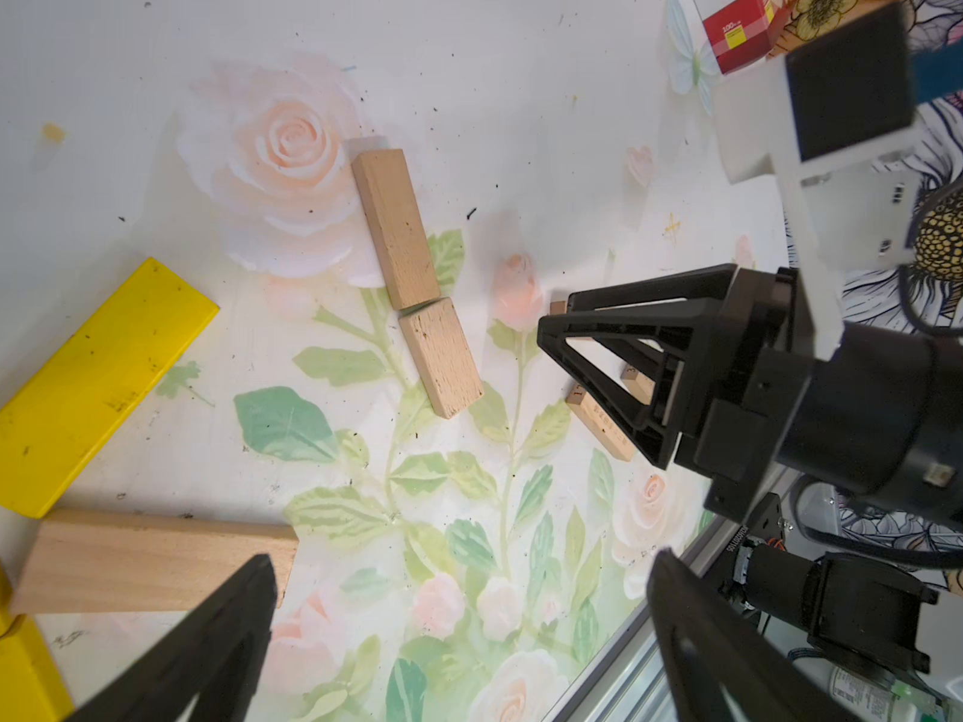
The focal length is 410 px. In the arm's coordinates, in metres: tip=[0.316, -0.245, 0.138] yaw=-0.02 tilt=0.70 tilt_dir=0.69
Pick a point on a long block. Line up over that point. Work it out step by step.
Long block: pixel (377, 166)
Where the gripper would land: (328, 447)
Error right in the picture ~ 0.023 m
Error up in the picture ~ 0.132 m
Picture right, in the arm's axes = (cos(yaw), sin(yaw)) = (cos(-0.02), sin(-0.02)) = (1.000, -0.020)
Picture up, in the arm's axes = (-sin(yaw), cos(yaw)) = (0.020, 1.000)
Move = error right * picture right + error up * picture up = 0.023 * (1.000, -0.020) + 0.132 * (0.020, 1.000) = (0.026, 0.132) m
Goal = tip + move = (0.316, -0.245) + (0.026, 0.132) = (0.342, -0.113) m
Distance to move = sqrt(0.026**2 + 0.132**2) = 0.135 m
Lined up already (within 0.02 m)? 0.135 >= 0.02, so no
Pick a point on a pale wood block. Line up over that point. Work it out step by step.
Pale wood block: pixel (108, 562)
Where the gripper would land: (328, 447)
Error right in the picture ~ -0.084 m
Error up in the picture ~ -0.026 m
Picture right, in the arm's axes = (cos(yaw), sin(yaw)) = (cos(-0.02), sin(-0.02)) = (1.000, -0.020)
Picture up, in the arm's axes = (-sin(yaw), cos(yaw)) = (0.020, 1.000)
Move = error right * picture right + error up * picture up = -0.084 * (1.000, -0.020) + (-0.026) * (0.020, 1.000) = (-0.085, -0.024) m
Goal = tip + move = (0.316, -0.245) + (-0.085, -0.024) = (0.231, -0.269) m
Distance to move = sqrt((-0.085)**2 + (-0.024)**2) = 0.088 m
Lined up already (within 0.02 m)? 0.088 >= 0.02, so no
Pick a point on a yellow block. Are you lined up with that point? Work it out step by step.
Yellow block: pixel (48, 432)
Where the gripper would land: (328, 447)
Error right in the picture ~ -0.097 m
Error up in the picture ~ 0.022 m
Picture right, in the arm's axes = (cos(yaw), sin(yaw)) = (cos(-0.02), sin(-0.02)) = (1.000, -0.020)
Picture up, in the arm's axes = (-sin(yaw), cos(yaw)) = (0.020, 1.000)
Move = error right * picture right + error up * picture up = -0.097 * (1.000, -0.020) + 0.022 * (0.020, 1.000) = (-0.097, 0.024) m
Goal = tip + move = (0.316, -0.245) + (-0.097, 0.024) = (0.219, -0.221) m
Distance to move = sqrt((-0.097)**2 + 0.024**2) = 0.100 m
Lined up (within 0.02 m)? 0.100 >= 0.02, so no
